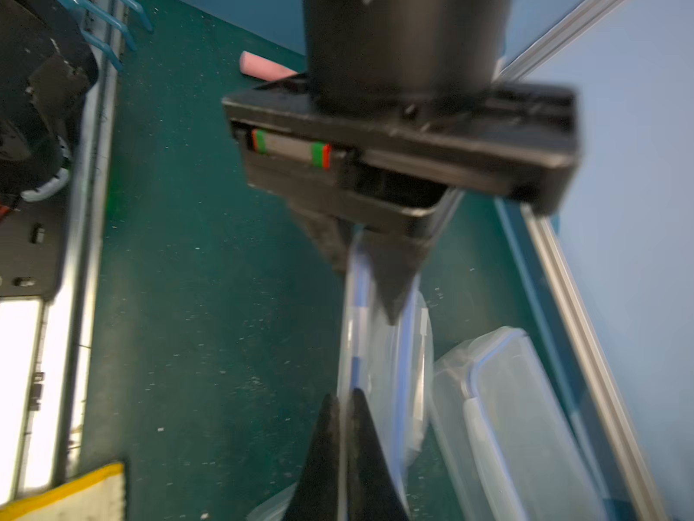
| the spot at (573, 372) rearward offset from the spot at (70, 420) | 14.7 inches |
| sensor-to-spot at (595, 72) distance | 22.3 inches |
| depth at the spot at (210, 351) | 10.6 inches |
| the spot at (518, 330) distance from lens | 16.3 inches |
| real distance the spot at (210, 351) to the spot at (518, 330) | 15.2 inches |
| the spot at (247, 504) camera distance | 10.0 inches |
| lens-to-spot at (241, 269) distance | 12.2 inches |
